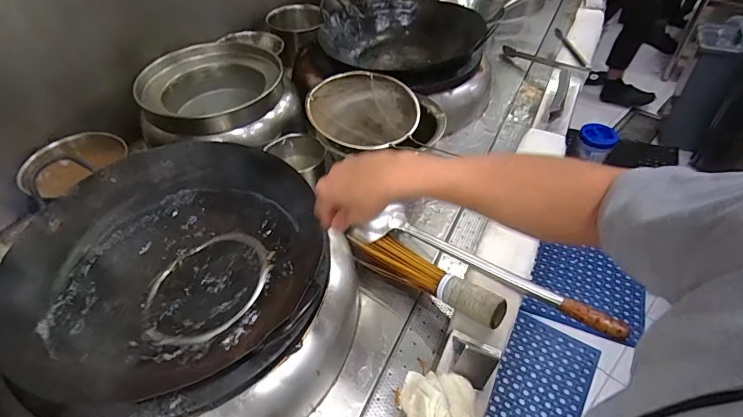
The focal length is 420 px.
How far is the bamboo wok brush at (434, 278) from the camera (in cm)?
69.8
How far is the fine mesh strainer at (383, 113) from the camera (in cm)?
91.4
